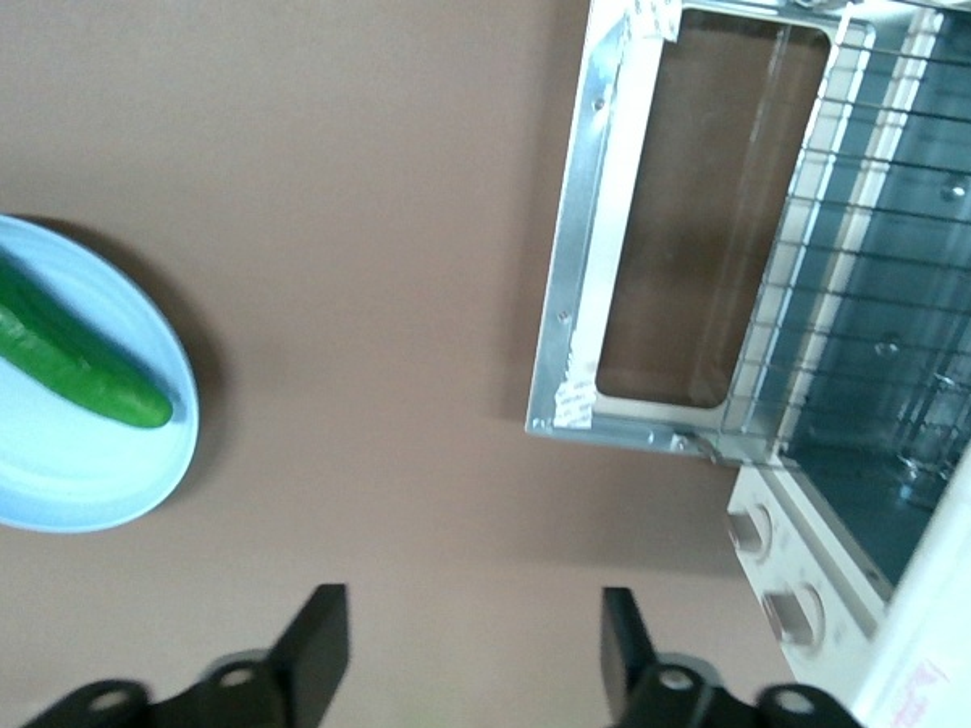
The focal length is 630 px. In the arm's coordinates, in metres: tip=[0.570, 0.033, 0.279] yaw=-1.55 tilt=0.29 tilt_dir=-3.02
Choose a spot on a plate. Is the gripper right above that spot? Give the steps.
Plate: at (81, 472)
Where the gripper would land: (496, 298)
Gap right in the picture ~ -0.306 m
Gap up in the picture ~ -0.119 m
Picture right, in the arm's axes = (cos(yaw), sin(yaw)) = (cos(-1.55), sin(-1.55)) = (0.021, -1.000)
Picture up, in the arm's axes = (-sin(yaw), cos(yaw)) = (1.000, 0.021)
Move = gap right * picture right + gap up * picture up = -0.306 * (0.021, -1.000) + (-0.119) * (1.000, 0.021) = (-0.125, 0.304) m
Target = tip + move = (0.570, 0.033) + (-0.125, 0.304) = (0.445, 0.337) m
Length of the move = sqrt((-0.125)**2 + 0.304**2) = 0.329 m
Lined up (within 0.02 m)? 0.329 >= 0.02, so no
